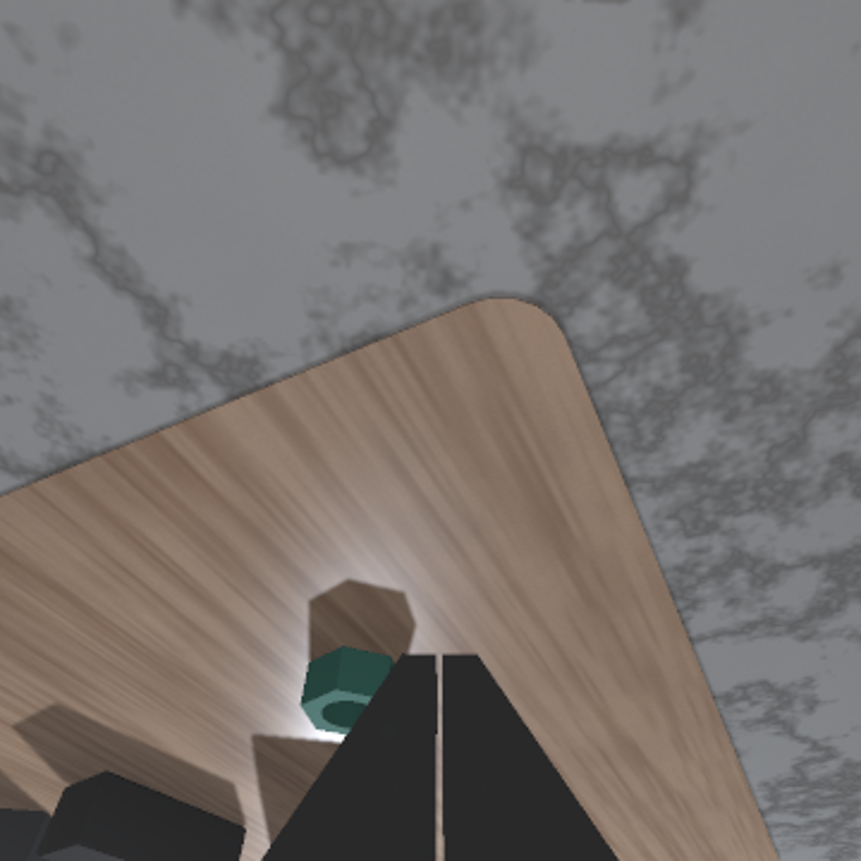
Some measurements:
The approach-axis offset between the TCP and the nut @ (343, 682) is 1.2 inches.
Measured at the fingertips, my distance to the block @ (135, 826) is 8.1 inches.
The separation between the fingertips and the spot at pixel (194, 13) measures 4.4 inches.
